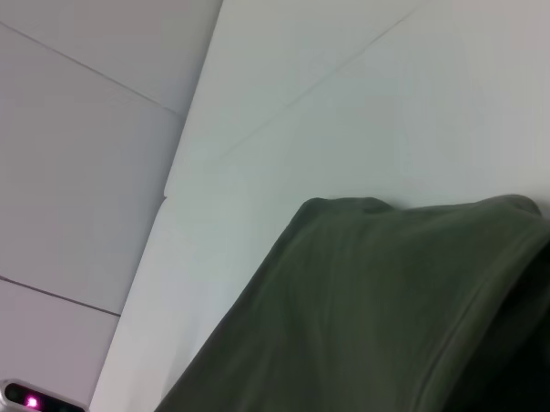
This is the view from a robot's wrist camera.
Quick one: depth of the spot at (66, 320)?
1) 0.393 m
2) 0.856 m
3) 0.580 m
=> 2
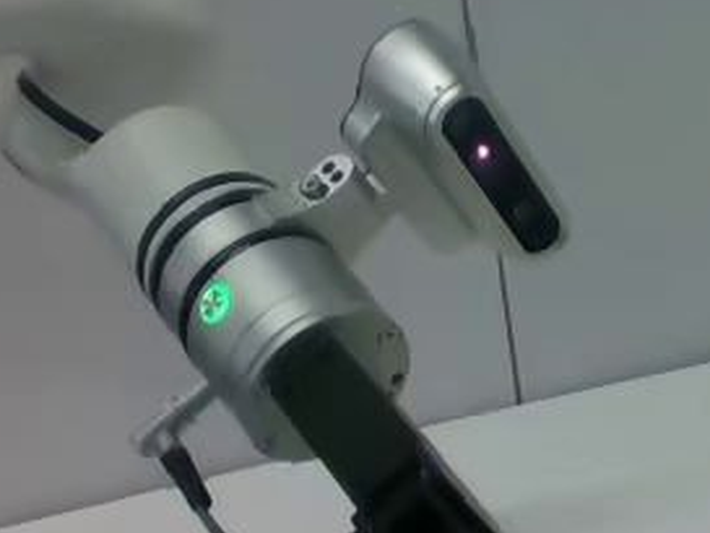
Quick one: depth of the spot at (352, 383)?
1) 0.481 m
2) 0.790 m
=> 1
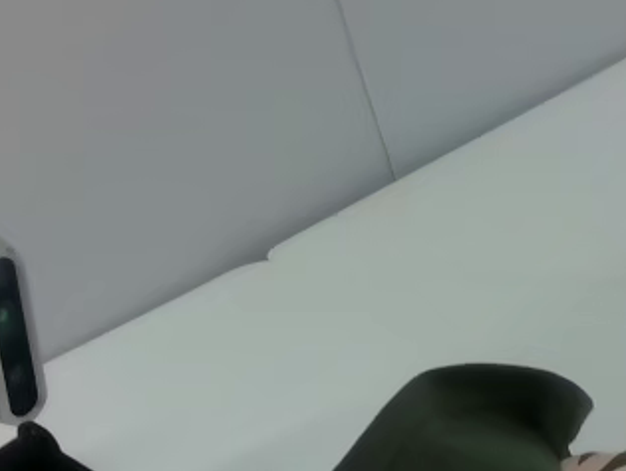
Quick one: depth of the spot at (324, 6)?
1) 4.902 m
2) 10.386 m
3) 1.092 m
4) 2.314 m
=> 3
